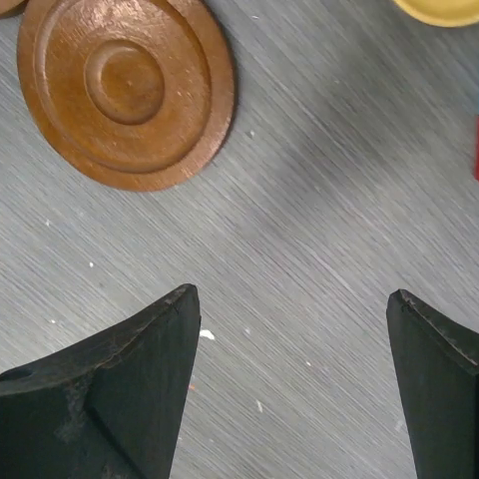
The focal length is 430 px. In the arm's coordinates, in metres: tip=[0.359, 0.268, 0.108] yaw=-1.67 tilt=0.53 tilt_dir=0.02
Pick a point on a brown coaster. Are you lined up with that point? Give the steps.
Brown coaster: pixel (125, 65)
Spot straight below the gripper: (307, 218)
Offset right in the picture ≈ -0.089 m
Offset up in the picture ≈ 0.080 m
Picture right, in the arm's axes = (cos(yaw), sin(yaw)) = (cos(-1.67), sin(-1.67)) = (-0.099, -0.995)
Picture up, in the arm's axes = (-sin(yaw), cos(yaw)) = (0.995, -0.099)
Move = offset right × picture right + offset up × picture up = -0.089 × (-0.099, -0.995) + 0.080 × (0.995, -0.099) = (0.088, 0.081) m
New position = tip + move = (0.359, 0.268) + (0.088, 0.081) = (0.447, 0.349) m
Distance to move = √(0.088² + 0.081²) = 0.120 m
Lined up (within 0.02 m)? 0.120 ≥ 0.02, so no
